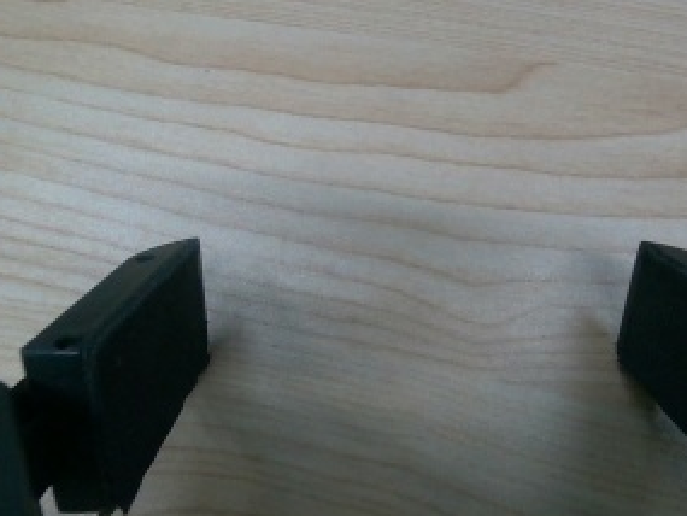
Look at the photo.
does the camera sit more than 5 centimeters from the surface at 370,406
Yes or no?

yes

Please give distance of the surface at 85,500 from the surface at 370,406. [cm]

It comes to 4.9 centimeters.

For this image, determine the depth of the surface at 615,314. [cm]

The camera is 10.3 centimeters from the surface at 615,314.

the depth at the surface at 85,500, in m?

It's roughly 0.064 meters from the lens.

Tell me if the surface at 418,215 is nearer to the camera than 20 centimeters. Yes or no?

yes

